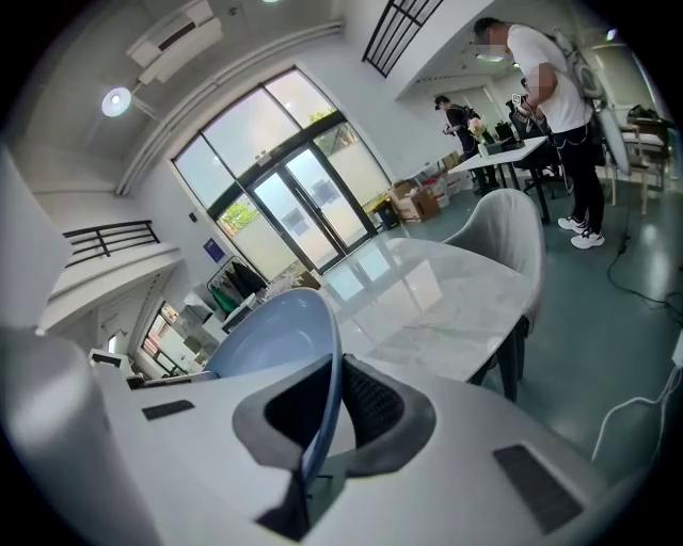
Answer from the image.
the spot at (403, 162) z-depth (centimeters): 277.2
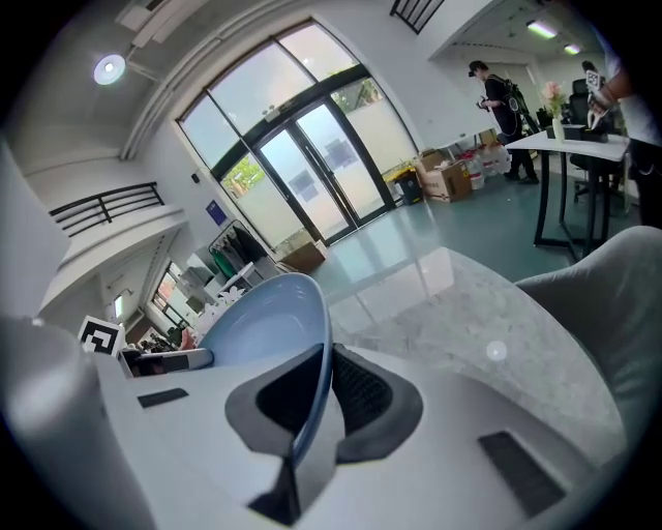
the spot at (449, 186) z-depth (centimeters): 169.5
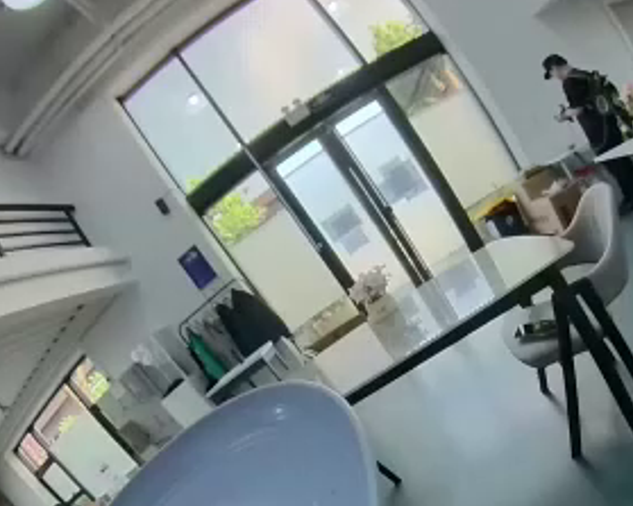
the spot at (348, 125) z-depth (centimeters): 411.1
